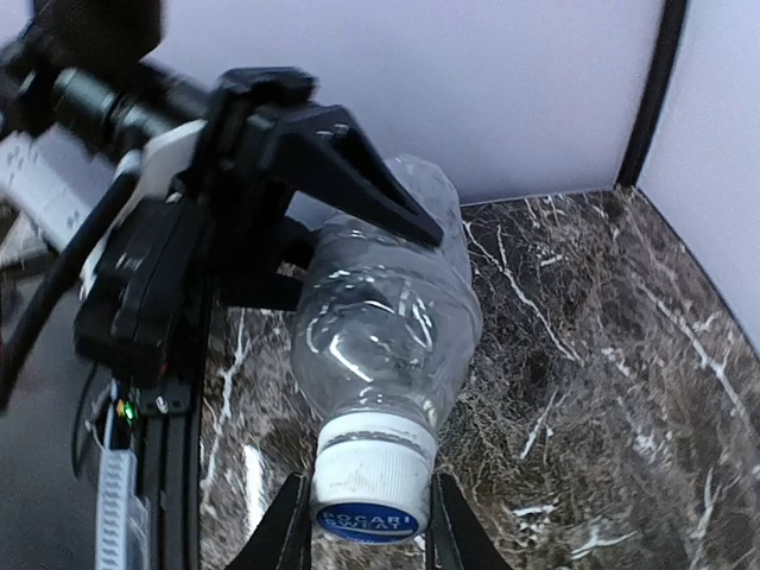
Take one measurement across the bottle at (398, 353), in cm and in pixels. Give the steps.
Actual size ≈ 5.8 cm
Opposite edges: (294, 324), (466, 372)
Size in the image = sqrt((466 - 294)^2 + (372 - 324)^2) = 179 px
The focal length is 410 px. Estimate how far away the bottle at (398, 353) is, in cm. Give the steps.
Distance = focal length * actual size / size in the image = 410 * 5.8 / 179 = 13.3 cm
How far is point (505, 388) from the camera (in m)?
0.399
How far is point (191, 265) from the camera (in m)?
0.099
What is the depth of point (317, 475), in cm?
8.8
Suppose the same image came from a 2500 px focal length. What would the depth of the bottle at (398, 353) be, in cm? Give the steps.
Distance = focal length * actual size / size in the image = 2500 * 5.8 / 179 = 81.0 cm
